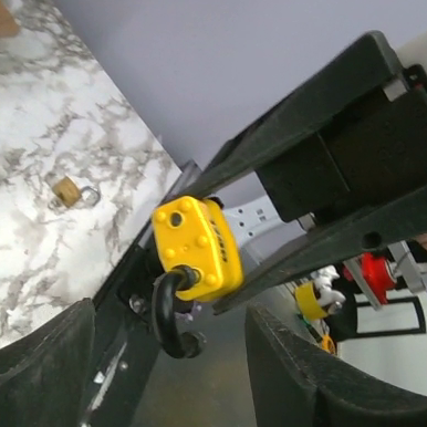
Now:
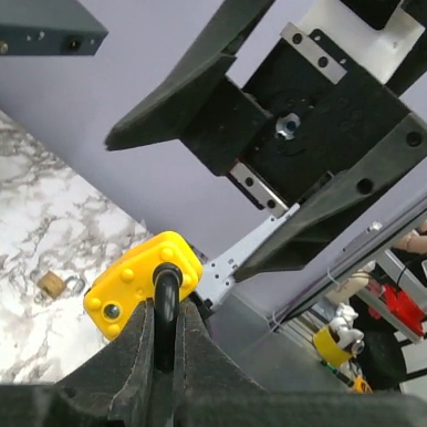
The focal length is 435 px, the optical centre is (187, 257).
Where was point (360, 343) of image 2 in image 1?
[338, 305]
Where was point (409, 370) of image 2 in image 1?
[359, 329]
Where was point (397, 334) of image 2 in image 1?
[359, 296]
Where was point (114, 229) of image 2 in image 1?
[133, 141]
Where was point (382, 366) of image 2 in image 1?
[338, 323]
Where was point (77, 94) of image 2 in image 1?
out of view
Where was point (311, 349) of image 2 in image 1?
[292, 301]
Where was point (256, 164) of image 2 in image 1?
moved
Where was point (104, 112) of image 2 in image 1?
[148, 5]
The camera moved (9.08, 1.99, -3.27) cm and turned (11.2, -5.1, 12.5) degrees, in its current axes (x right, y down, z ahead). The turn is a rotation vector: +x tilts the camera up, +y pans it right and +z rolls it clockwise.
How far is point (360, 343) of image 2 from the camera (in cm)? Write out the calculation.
Same point in image 1: (338, 305)
Lens distortion: small
Corrected for the turn = (338, 305) rotated by (-11.2, 5.1, -12.5) degrees = (406, 355)
Disparity in x = 406 - 360 = 46 px
Pixels from centre = 406 - 187 = 219 px
Depth = (focal length * move right - pixels from centre * move ahead) / disparity = (435 * 9.08 - 219 * (-3.27)) / 46 = (3949.8 - (-716.13)) / 46 = 4665.93 / 46 = 101.4 cm
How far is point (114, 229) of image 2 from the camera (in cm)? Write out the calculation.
Same point in image 1: (133, 141)
Lens distortion: small
Corrected for the turn = (133, 141) rotated by (-11.2, 5.1, -12.5) degrees = (159, 238)
Disparity in x = 159 - 114 = 45 px
Pixels from centre = 159 - 187 = -28 px
Depth = (focal length * move right - pixels from centre * move ahead) / disparity = (435 * 9.08 - (-28) * (-3.27)) / 45 = (3949.8 - 91.56) / 45 = 3858.24 / 45 = 85.7 cm
